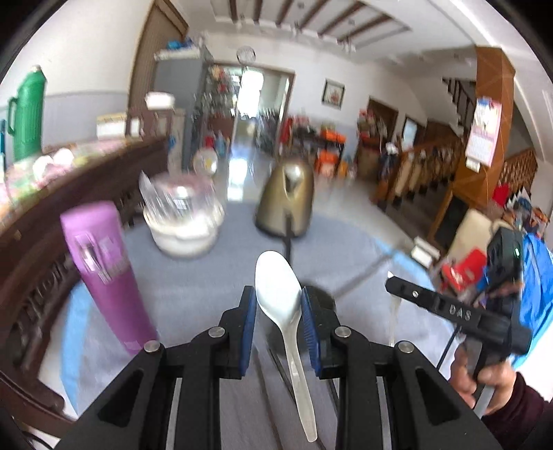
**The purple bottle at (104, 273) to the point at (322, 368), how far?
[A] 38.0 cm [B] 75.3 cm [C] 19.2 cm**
C

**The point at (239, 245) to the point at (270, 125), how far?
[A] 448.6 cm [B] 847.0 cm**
A

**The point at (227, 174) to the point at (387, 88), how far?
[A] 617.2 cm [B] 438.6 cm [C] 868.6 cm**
B

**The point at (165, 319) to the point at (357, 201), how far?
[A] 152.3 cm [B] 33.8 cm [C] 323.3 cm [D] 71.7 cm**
C

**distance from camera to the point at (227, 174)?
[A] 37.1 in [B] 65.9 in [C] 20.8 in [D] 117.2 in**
D

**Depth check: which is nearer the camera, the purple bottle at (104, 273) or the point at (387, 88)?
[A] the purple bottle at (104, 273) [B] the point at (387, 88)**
A

